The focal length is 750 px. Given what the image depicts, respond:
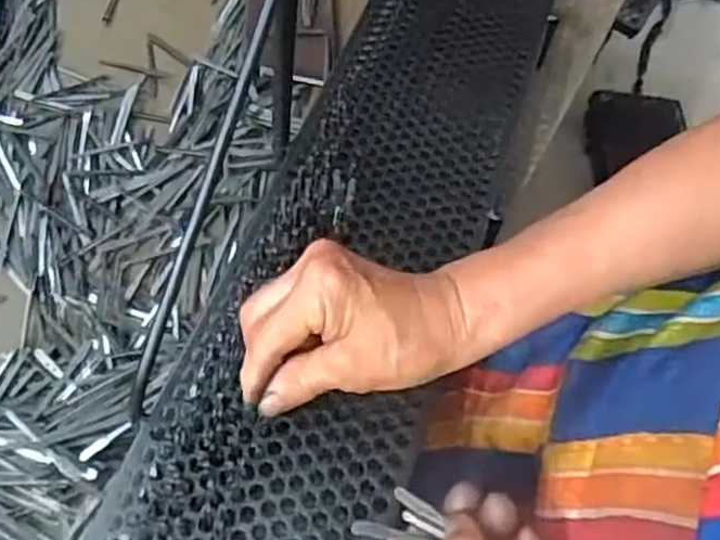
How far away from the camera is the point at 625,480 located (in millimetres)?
352

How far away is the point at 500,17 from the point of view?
2.059 feet

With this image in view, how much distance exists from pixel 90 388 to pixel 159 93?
276 millimetres

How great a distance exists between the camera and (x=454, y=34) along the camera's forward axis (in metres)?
0.609

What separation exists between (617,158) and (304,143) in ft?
2.851

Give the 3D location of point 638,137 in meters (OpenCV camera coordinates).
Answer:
(0.457, -0.226, 1.262)

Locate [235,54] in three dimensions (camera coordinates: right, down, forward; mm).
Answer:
(-110, -191, 633)

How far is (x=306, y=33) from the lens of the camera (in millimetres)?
639

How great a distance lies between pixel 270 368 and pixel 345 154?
0.192 m

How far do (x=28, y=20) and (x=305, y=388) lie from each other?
480 millimetres

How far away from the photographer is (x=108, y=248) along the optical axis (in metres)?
0.540

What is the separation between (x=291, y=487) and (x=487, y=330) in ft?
0.439

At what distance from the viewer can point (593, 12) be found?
70.2 cm

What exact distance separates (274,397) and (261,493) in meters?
0.055

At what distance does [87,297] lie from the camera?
521mm

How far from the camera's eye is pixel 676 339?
1.240ft

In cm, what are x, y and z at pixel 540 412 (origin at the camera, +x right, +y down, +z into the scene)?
(10.2, 7.9, 45.9)

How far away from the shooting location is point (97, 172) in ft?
1.859
